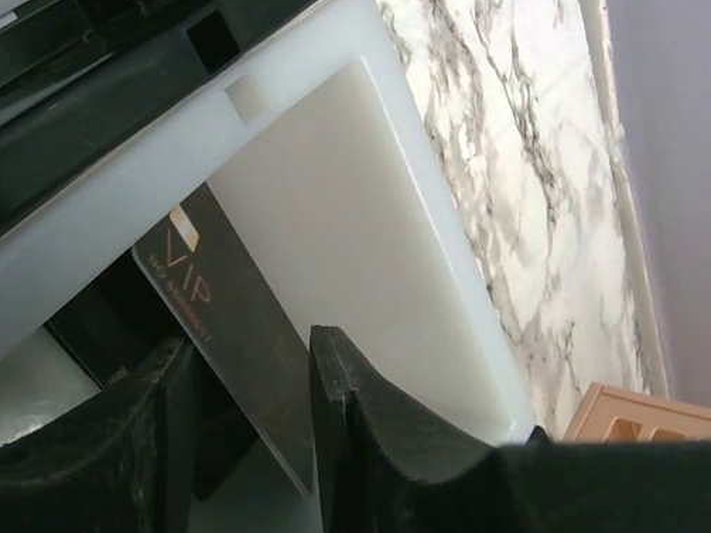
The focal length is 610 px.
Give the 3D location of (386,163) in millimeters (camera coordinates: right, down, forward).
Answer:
(6, -20, 120)

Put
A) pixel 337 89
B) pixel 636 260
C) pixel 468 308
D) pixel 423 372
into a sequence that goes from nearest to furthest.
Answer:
pixel 337 89 → pixel 468 308 → pixel 423 372 → pixel 636 260

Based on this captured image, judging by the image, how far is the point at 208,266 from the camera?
163mm

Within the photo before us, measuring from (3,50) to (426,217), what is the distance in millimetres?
99

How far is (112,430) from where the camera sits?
80 mm

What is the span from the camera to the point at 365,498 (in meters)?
0.080

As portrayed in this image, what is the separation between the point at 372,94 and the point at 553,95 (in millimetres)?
241

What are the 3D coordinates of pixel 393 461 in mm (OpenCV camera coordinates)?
(4, 21, 68)

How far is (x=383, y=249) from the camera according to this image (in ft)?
0.455

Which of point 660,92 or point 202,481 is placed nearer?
point 202,481

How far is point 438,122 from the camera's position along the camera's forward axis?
0.840 ft

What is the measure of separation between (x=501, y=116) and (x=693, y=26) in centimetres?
14.6

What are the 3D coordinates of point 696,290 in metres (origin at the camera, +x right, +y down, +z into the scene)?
(0.231, 0.016, 0.445)

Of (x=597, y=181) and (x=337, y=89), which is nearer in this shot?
(x=337, y=89)

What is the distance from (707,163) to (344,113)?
0.348 metres

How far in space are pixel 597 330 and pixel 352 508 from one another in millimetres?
327

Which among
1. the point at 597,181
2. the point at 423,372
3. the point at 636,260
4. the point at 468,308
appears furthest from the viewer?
the point at 636,260

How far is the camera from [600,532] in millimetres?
32

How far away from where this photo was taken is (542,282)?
33.1cm

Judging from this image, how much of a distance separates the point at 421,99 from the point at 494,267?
0.300 feet

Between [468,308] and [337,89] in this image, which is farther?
[468,308]

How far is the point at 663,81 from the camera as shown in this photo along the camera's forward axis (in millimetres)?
378

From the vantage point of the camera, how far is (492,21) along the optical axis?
279 millimetres
